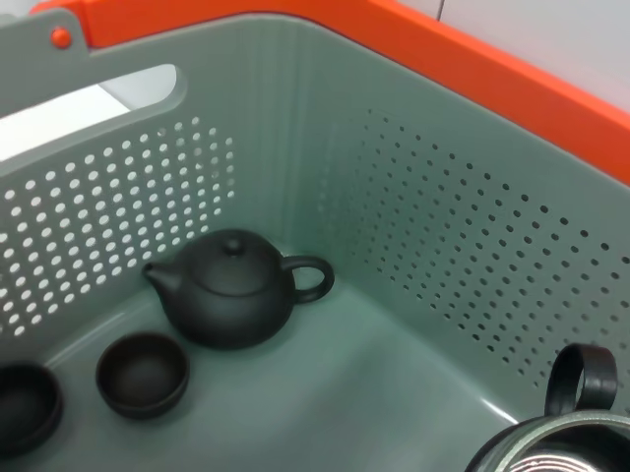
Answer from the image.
### So how far away from us is the spot at pixel (367, 206) in this picture (cm)? Answer in JSON.
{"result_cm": 35}

### Give the depth of the spot at pixel (284, 170) relative to the camera. (Unit: cm) Answer in JSON.
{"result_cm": 37}

### Guess how far the black teapot located at (237, 289) is from the lens. (Unit: cm) Answer in JSON.
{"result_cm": 33}

### whats closer to the camera the spot at pixel (64, 147) or the spot at pixel (46, 335)
Answer in JSON.
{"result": "spot at pixel (64, 147)"}

### does the spot at pixel (536, 353) sit closer to the lens than the spot at pixel (477, 20) does
Answer in JSON.
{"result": false}

### is the camera less than 49 cm away from the spot at pixel (148, 374)
Answer in JSON.
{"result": true}

### Estimate how far the spot at pixel (46, 335) lies from the black teapot located at (237, 289) in the physical scene. (Unit: cm) Answer in JSON.
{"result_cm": 11}

### The spot at pixel (367, 206) and the spot at pixel (64, 147): distance (cm)? Answer in JSON.
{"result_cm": 16}

